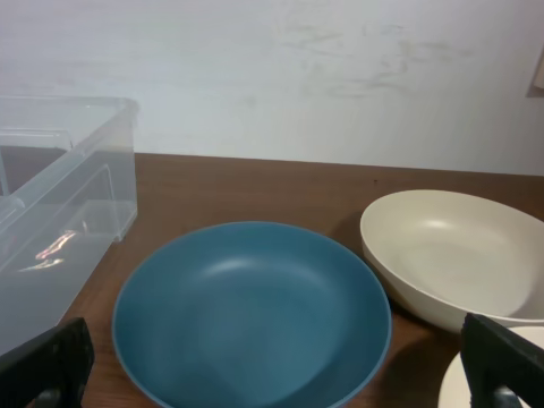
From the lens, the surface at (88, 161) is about 31.5cm away.
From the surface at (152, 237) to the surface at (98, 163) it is 11.9cm.
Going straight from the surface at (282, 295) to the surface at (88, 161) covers 21.1cm.
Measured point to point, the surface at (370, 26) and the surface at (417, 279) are 36.0cm apart.
